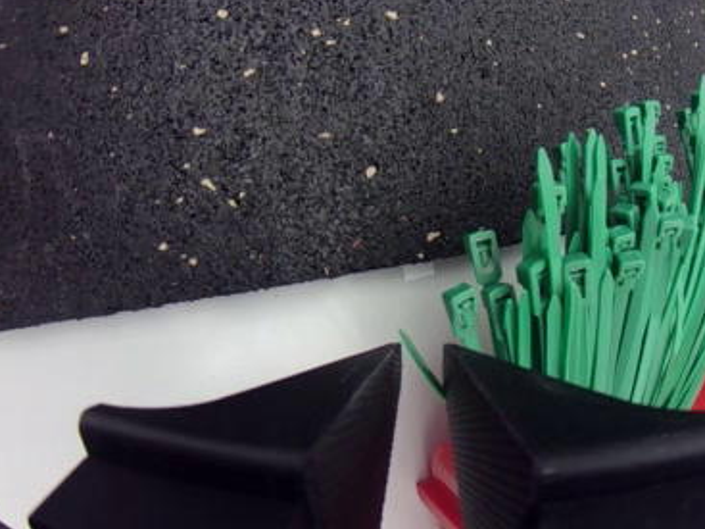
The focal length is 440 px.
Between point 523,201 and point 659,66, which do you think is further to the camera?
point 659,66

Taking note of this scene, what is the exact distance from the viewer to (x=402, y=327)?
19.0 centimetres

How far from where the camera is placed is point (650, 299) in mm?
113

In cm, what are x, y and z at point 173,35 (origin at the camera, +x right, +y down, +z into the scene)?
(-7.5, -8.8, 14.7)

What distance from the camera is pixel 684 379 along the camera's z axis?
0.491 feet

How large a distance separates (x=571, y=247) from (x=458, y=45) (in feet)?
0.398

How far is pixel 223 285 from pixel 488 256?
98mm

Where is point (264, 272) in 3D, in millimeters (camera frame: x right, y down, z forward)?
(-34, 3, 165)

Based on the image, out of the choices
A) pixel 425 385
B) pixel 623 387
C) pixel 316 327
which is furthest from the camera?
pixel 425 385

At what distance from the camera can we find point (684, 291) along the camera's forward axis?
0.417 ft

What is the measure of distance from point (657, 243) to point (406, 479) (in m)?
0.164

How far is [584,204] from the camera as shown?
0.104m

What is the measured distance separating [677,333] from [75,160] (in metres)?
0.238

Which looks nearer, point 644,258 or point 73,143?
point 644,258

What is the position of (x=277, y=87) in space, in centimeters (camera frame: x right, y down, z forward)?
(-3.1, -6.8, 16.0)

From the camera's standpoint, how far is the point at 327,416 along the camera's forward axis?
55mm

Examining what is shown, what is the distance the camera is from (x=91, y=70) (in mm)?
139

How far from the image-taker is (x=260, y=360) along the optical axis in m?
0.174

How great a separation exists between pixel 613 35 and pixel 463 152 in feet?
0.464

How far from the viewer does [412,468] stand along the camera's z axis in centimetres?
20.2

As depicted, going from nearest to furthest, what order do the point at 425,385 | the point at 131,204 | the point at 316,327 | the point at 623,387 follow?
the point at 623,387
the point at 131,204
the point at 316,327
the point at 425,385

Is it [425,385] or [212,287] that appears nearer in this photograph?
[212,287]

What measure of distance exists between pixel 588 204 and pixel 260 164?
0.381ft
